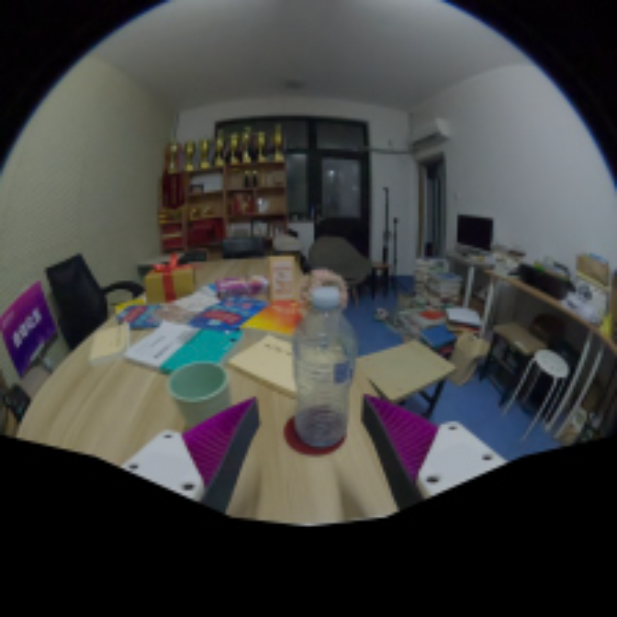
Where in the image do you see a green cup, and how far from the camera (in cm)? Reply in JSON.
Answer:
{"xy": [199, 389], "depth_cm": 31.1}

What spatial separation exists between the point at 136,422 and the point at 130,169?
2.918m

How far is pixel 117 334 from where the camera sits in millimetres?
538

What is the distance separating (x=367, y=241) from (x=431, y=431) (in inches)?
152.45

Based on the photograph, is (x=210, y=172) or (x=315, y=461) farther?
(x=210, y=172)

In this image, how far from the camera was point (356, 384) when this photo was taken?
16.90 inches

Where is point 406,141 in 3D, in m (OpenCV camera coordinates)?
(1.616, -2.775, 3.072)

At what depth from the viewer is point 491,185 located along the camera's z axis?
5.427 ft

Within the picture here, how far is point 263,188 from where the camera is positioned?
2961 millimetres

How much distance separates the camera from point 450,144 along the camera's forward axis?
2.114 meters

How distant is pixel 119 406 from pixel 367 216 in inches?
151.06

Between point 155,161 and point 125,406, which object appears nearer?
point 125,406

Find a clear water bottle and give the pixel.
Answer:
(323, 364)

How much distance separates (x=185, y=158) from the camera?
265.4 cm

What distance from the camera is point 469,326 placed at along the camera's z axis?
162.1cm

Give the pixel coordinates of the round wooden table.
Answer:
(111, 409)

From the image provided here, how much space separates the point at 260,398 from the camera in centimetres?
39.1

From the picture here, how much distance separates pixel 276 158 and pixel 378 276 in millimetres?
2444

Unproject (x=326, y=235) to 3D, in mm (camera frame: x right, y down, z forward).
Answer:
(250, -1098, 3577)
